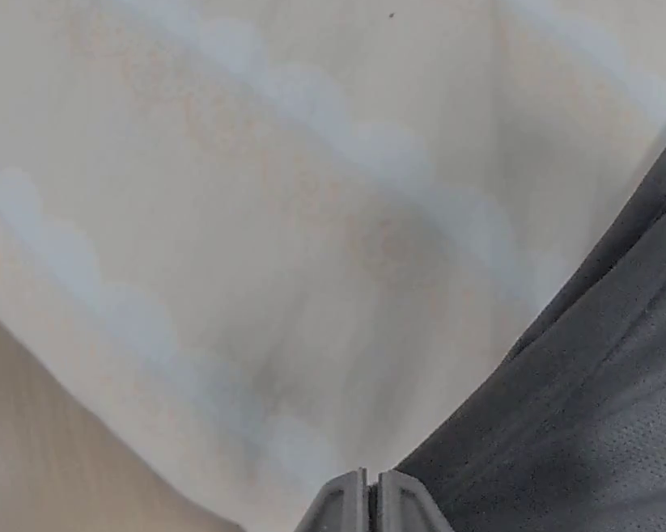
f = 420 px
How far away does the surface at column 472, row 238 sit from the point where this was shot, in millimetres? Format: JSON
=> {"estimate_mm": 104}
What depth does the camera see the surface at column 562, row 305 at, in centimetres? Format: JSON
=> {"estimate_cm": 10.1}
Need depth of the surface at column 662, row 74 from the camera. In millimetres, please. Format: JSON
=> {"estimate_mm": 104}
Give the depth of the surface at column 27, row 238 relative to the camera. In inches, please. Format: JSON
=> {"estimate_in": 4.4}
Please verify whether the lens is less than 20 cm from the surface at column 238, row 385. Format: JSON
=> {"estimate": true}
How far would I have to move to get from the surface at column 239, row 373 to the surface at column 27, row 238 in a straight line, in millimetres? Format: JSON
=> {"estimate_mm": 77}
